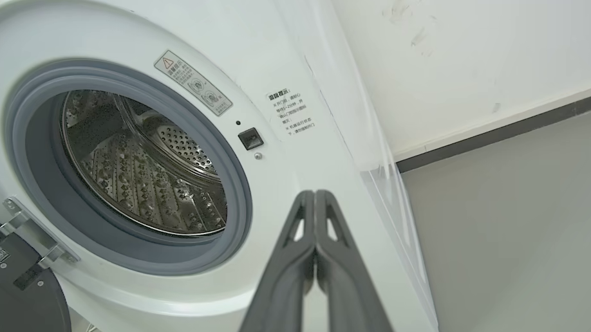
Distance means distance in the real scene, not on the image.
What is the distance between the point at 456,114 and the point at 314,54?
0.715 metres

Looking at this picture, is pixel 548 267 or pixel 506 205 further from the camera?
pixel 506 205

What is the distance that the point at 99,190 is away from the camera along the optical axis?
58.2 centimetres

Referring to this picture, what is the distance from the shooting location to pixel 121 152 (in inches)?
30.41

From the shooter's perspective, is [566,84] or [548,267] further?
[566,84]

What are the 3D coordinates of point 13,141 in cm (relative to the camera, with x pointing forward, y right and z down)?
(42.0, -36.8, -3.2)

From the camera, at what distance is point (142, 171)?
0.801m

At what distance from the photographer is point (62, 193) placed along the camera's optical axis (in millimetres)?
508

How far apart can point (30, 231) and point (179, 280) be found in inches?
9.55

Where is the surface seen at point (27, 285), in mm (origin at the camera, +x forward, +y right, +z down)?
(473, -405, 181)

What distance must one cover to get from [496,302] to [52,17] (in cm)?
75.1

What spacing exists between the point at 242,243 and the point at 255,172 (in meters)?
0.127

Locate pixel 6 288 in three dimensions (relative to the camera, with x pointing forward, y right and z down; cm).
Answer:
(45.4, -42.2, 17.8)

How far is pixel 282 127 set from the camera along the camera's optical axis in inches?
12.87

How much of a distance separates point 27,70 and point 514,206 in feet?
2.919

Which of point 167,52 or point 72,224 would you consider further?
point 72,224

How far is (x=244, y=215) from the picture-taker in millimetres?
422

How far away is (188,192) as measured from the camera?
0.831 meters

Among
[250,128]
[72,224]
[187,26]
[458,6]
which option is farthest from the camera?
[458,6]

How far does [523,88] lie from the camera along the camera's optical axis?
820 mm

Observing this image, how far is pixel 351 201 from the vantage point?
362mm

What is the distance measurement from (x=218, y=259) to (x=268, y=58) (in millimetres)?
312

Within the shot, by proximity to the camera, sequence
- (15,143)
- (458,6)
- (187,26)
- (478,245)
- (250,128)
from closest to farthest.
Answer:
1. (187,26)
2. (250,128)
3. (15,143)
4. (478,245)
5. (458,6)
